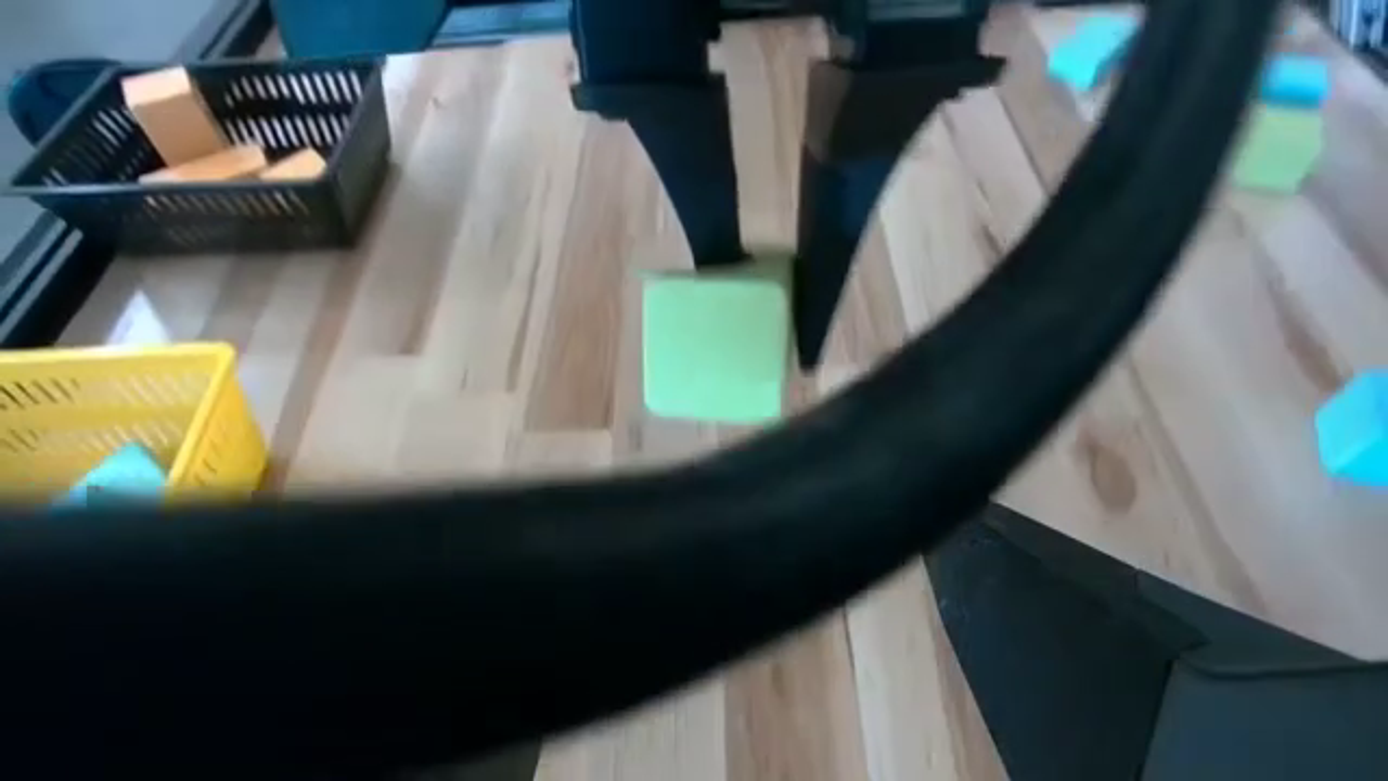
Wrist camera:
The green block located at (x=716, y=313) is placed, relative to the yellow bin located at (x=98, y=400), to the right in this shot.
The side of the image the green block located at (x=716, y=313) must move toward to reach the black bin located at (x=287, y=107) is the left.
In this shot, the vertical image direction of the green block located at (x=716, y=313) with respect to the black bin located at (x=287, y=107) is down.
